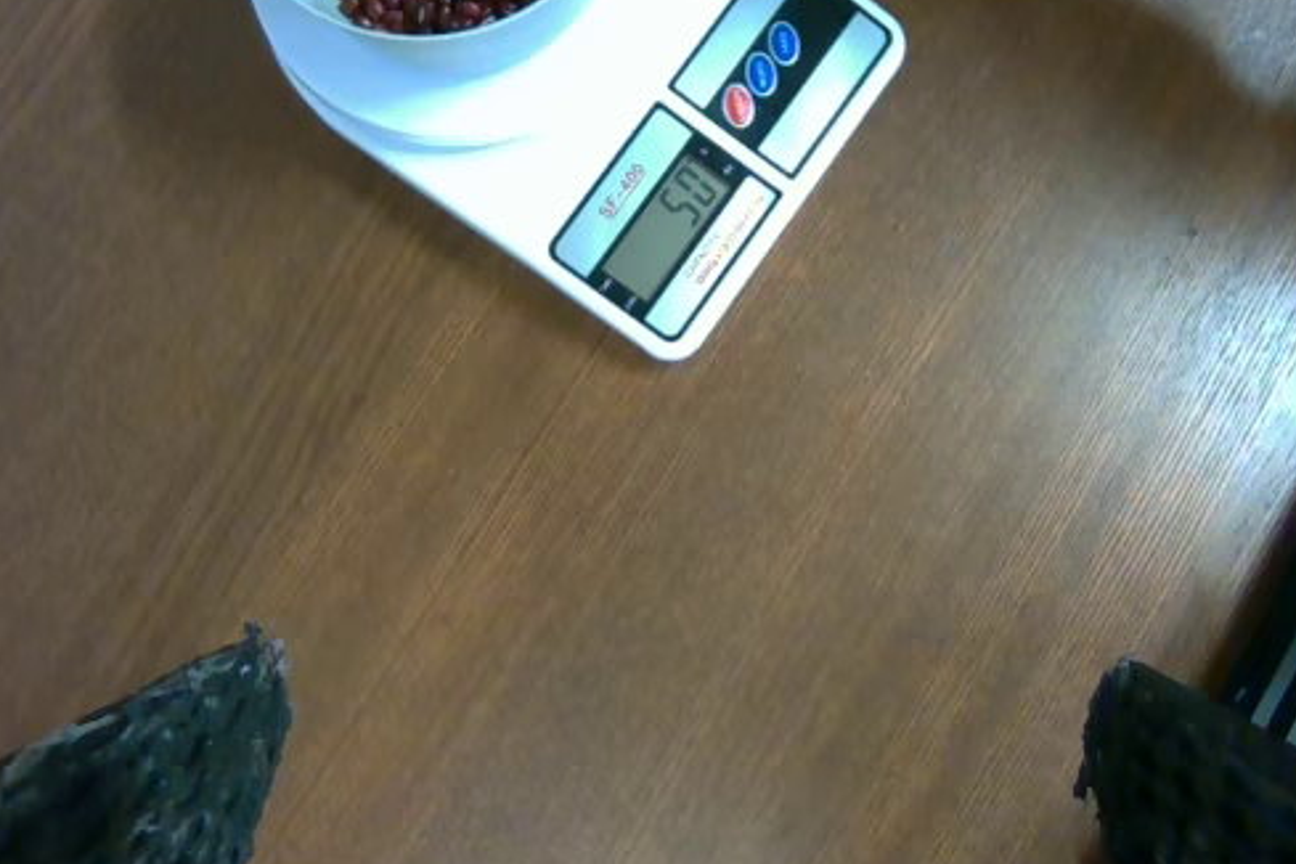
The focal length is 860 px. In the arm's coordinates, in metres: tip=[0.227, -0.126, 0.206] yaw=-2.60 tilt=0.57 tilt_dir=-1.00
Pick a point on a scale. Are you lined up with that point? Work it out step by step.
Scale: pixel (632, 155)
Where the gripper would land: (709, 561)
Error right in the picture ≈ -0.027 m
Error up in the picture ≈ 0.143 m
Picture right, in the arm's axes = (cos(yaw), sin(yaw)) = (cos(-2.60), sin(-2.60)) = (-0.857, -0.516)
Picture up, in the arm's axes = (-sin(yaw), cos(yaw)) = (0.516, -0.857)
Move = error right × picture right + error up × picture up = -0.027 × (-0.857, -0.516) + 0.143 × (0.516, -0.857) = (0.097, -0.109) m
Goal = tip + move = (0.227, -0.126) + (0.097, -0.109) = (0.324, -0.235) m
Length of the move = √(0.097² + (-0.109)²) = 0.146 m
Lined up (within 0.02 m)? 0.146 ≥ 0.02, so no
